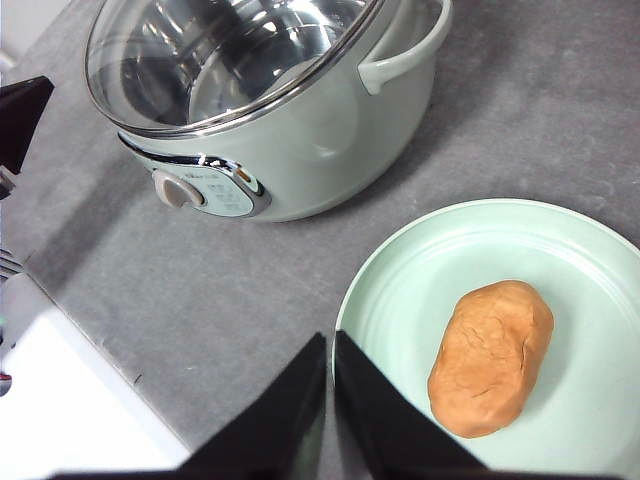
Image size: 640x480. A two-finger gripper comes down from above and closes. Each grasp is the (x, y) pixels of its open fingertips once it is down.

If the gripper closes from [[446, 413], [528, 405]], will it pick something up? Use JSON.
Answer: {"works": false, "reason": "too_narrow"}

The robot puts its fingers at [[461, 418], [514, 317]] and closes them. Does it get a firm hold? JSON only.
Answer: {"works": false, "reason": "too_narrow"}

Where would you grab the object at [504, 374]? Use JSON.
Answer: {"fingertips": [[430, 335], [560, 384]]}

